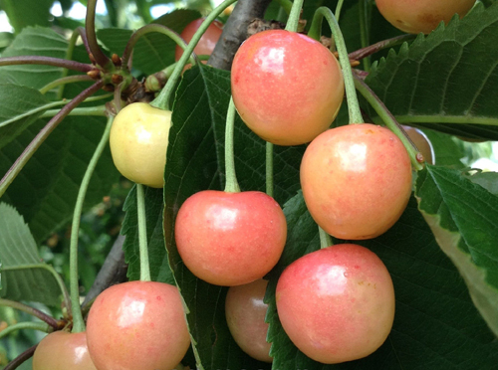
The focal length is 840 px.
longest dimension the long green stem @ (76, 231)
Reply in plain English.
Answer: A ruler laid along the long green stem @ (76, 231) would read about 4.8 cm.
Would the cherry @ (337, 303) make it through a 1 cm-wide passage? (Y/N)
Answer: N
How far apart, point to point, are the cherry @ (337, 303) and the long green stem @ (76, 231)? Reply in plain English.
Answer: The estimated distance from the long green stem @ (76, 231) to the cherry @ (337, 303) is 7.3 cm.
